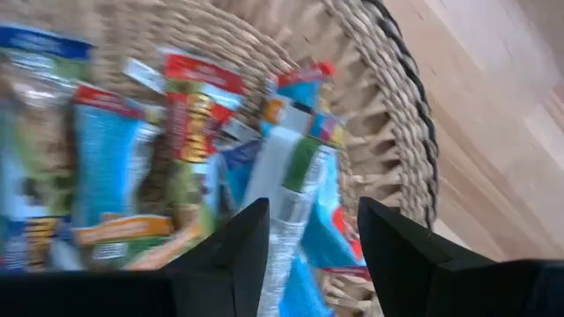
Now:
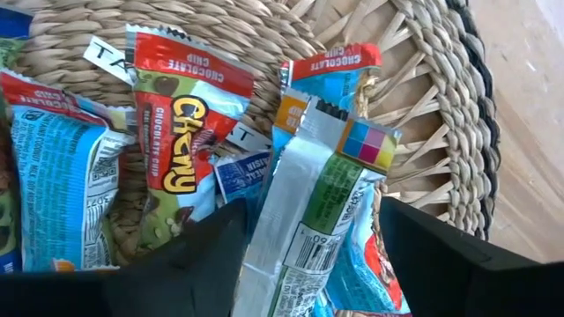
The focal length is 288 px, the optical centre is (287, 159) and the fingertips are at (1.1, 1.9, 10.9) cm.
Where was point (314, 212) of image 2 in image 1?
[289, 177]
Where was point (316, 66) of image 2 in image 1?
[293, 78]
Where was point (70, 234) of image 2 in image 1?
[114, 196]
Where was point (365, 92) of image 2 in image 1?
[323, 94]
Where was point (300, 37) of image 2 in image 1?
[280, 58]
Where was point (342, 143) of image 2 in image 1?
[308, 128]
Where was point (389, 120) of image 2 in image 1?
[349, 118]
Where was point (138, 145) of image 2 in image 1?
[166, 134]
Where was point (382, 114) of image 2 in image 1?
[344, 115]
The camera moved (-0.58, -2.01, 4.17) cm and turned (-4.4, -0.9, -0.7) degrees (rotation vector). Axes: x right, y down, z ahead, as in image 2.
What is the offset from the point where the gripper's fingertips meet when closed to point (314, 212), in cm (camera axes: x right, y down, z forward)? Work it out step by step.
Match in image 1: (289, 177)
Lens distortion: small
Corrected for the turn = (289, 177) rotated by (4.4, 0.9, 0.7) degrees = (293, 155)
Parallax in y = 155 − 212 = -57 px
Pixels from centre = 155 − 159 = -4 px
Depth = (focal length × move down − pixels from centre × move ahead) / parallax = (288 × (-2.01) − (-4) × 4.17) / (-57) = (-578.88 − (-16.68)) / (-57) = -562.2 / (-57) = 9.9 cm
Right of the camera = (x − centre x) × depth / focal length = (314 − 287) × 9.9 / 288 = 0.9 cm
Down from the camera = (y − centre y) × depth / focal length = (212 − 159) × 9.9 / 288 = 1.8 cm
From the fingertips = (right, down, depth) − fingertips = (0.9, 1.8, 9.9) − (1.1, 1.9, 10.9) = (-0.2, -0.1, -1.0) cm
Between the fingers? yes
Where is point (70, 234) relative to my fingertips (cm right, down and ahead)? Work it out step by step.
Match in image 1: (114, 196)
Lens distortion: small
Corrected for the turn = (114, 196) rotated by (4.4, 0.9, 0.7) degrees = (121, 171)
Parallax in y = 171 − 234 = -63 px
Pixels from centre = 171 − 159 = 12 px
Depth = (focal length × move down − pixels from centre × move ahead) / parallax = (288 × (-2.01) − 12 × 4.17) / (-63) = (-578.88 − 50.04) / (-63) = -628.92 / (-63) = 10.0 cm
Right of the camera ≈ -7.7 cm
Down from the camera ≈ 2.7 cm
From the fingertips = (right, down, depth) − fingertips = (-7.7, 2.7, 10.0) − (1.1, 1.9, 10.9) = (-8.8, 0.8, -0.9) cm
Between the fingers? no
